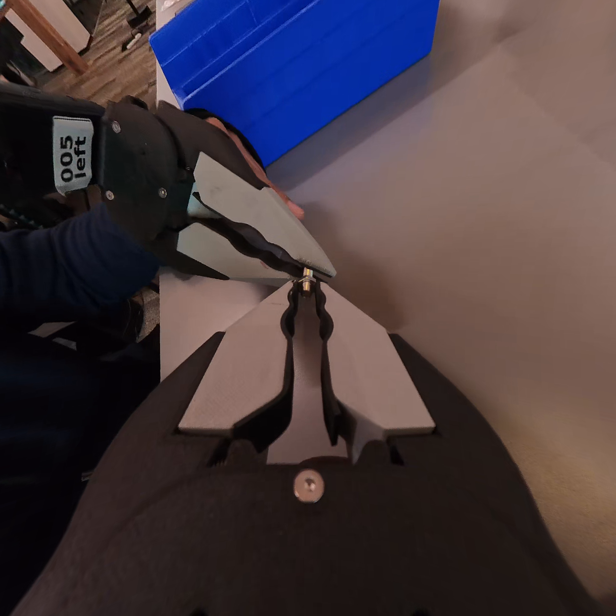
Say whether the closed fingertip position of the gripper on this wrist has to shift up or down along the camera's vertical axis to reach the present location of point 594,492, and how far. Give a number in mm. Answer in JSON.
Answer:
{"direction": "down", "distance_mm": 108}

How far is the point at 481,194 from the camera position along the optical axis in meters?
0.214

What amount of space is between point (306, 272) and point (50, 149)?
13.8 cm

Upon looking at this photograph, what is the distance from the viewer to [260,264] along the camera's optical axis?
0.159 meters

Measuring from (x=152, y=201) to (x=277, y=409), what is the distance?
0.510 ft

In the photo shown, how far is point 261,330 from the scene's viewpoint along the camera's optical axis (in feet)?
0.317

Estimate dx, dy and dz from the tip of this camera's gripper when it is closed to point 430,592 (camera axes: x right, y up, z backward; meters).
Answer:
(0.018, -0.056, 0.115)

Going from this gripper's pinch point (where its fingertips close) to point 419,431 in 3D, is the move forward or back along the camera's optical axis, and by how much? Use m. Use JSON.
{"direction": "back", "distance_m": 0.089}

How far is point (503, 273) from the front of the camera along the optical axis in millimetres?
185

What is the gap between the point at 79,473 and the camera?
26.7 centimetres

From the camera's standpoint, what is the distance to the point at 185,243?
16.9cm

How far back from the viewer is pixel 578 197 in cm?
18.8

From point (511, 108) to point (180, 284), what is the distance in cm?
36.9

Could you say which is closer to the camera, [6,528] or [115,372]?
[6,528]

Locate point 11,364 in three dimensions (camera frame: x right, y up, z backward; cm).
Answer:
(-29.6, -5.6, -25.7)

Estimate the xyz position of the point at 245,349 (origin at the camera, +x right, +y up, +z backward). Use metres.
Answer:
(-0.021, -0.014, -0.088)

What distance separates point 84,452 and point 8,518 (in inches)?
2.60

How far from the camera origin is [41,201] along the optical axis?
1421 mm

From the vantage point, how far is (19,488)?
227 millimetres

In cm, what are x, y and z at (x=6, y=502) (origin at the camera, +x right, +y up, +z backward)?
(-25.3, -16.4, -21.7)

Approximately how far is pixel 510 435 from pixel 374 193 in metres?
0.216

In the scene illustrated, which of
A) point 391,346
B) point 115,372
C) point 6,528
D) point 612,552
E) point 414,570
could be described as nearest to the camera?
point 414,570

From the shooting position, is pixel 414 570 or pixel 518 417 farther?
pixel 518 417

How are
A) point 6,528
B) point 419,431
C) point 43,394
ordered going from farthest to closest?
point 43,394 → point 6,528 → point 419,431

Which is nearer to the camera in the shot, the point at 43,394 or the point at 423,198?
the point at 423,198

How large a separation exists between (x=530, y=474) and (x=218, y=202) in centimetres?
23.3

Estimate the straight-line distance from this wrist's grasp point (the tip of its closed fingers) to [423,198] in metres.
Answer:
0.153
